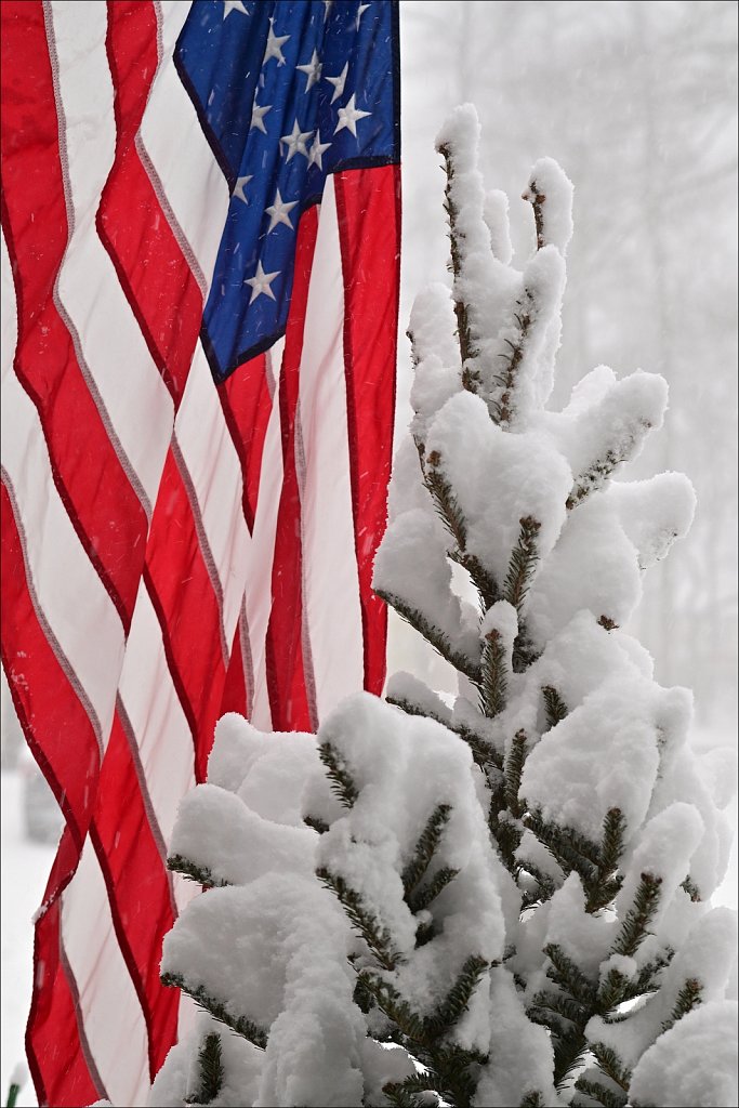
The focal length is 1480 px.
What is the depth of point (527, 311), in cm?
108.7
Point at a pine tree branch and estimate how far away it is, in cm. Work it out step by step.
Position in the image: (457, 272)
Endpoints: (446, 145), (472, 391)
Span in pixels = √((472 - 446)² + (391 - 145)²) = 247 px
True span ≈ 18.9 cm
Depth = focal length × true span / span in pixels = 1480 × 18.9 / 247 = 113.2 cm
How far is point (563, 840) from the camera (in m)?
0.979
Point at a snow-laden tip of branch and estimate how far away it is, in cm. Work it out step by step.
Position in the image: (424, 585)
Endpoints: (394, 519), (467, 673)
Span in pixels = √((467 - 394)² + (673 - 519)²) = 170 px
True span ≈ 13.1 cm
Depth = focal length × true span / span in pixels = 1480 × 13.1 / 170 = 114.0 cm
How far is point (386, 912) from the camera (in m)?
0.933
